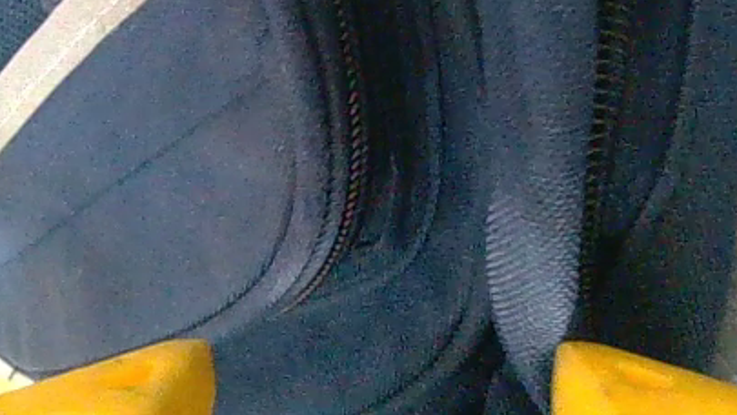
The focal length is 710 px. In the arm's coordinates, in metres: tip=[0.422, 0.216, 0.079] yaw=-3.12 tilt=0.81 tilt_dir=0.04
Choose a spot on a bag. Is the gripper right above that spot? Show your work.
Bag: at (157, 4)
Going straight down, the gripper lands at: (497, 289)
Gap right in the picture ≈ -0.059 m
Gap up in the picture ≈ 0.035 m
Picture right, in the arm's axes = (cos(yaw), sin(yaw)) = (cos(-3.12), sin(-3.12)) = (-1.000, -0.022)
Picture up, in the arm's axes = (-sin(yaw), cos(yaw)) = (0.022, -1.000)
Move = gap right × picture right + gap up × picture up = -0.059 × (-1.000, -0.022) + 0.035 × (0.022, -1.000) = (0.060, -0.034) m
Goal = tip + move = (0.422, 0.216) + (0.060, -0.034) = (0.482, 0.182) m
Length of the move = √(0.060² + (-0.034)²) = 0.069 m
Lined up (within 0.02 m)? 0.069 ≥ 0.02, so no
